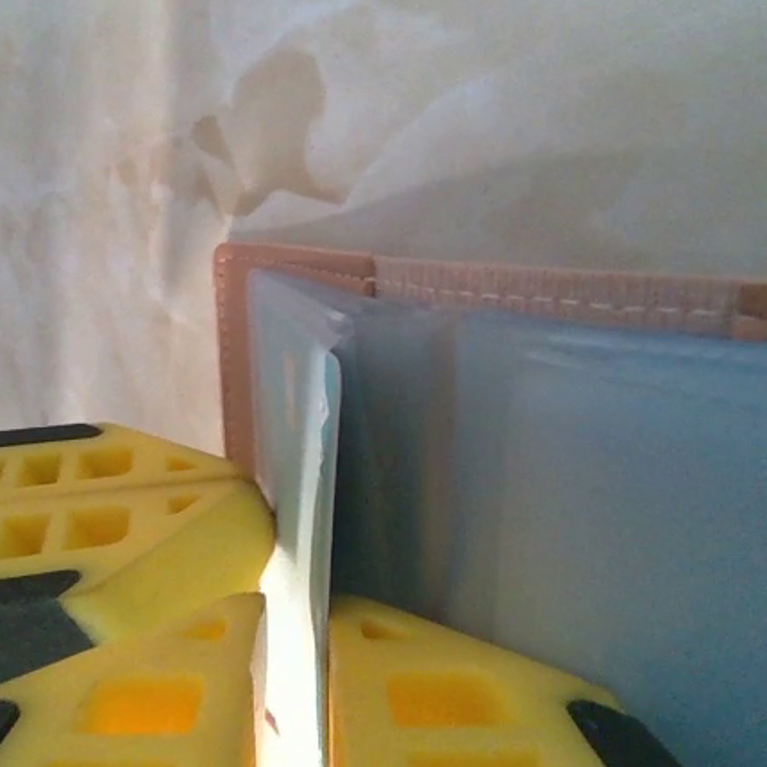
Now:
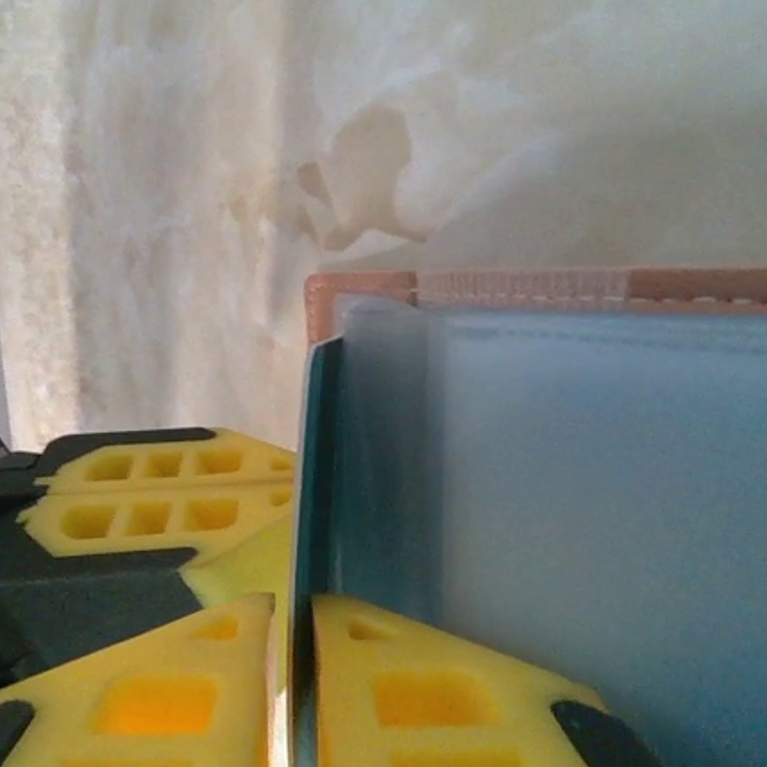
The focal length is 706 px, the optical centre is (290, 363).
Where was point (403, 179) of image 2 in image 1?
[315, 132]
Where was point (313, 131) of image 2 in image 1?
[211, 79]
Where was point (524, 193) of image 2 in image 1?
[456, 144]
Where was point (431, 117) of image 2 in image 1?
[347, 58]
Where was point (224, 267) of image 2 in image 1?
[113, 237]
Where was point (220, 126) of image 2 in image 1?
[104, 76]
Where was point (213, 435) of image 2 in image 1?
[99, 431]
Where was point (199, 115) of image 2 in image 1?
[79, 65]
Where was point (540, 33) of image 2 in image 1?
out of view
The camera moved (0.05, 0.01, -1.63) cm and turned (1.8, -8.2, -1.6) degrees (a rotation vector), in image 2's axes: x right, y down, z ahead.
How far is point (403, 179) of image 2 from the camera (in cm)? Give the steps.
Same point in image 1: (315, 132)
Lens distortion: small
With the camera's turn undone = (315, 132) rotated by (-1.8, 8.2, 1.6) degrees = (423, 155)
Parallax in y = 155 - 179 = -24 px
Pixels from centre = 155 - 363 = -208 px
Depth = (focal length × move down - pixels from centre × move ahead) / parallax = (706 × 0.01 - (-208) × (-1.63)) / (-24) = (7.06 - 339.04) / (-24) = -331.98 / (-24) = 13.8 cm
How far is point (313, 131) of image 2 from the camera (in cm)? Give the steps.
Same point in image 1: (211, 79)
Lens distortion: small
With the camera's turn undone = (211, 79) rotated by (-1.8, 8.2, 1.6) degrees = (320, 105)
Parallax in y = 105 - 131 = -26 px
Pixels from centre = 105 - 363 = -258 px
Depth = (focal length × move down - pixels from centre × move ahead) / parallax = (706 × 0.01 - (-258) × (-1.63)) / (-26) = (7.06 - 420.54) / (-26) = -413.48 / (-26) = 15.9 cm
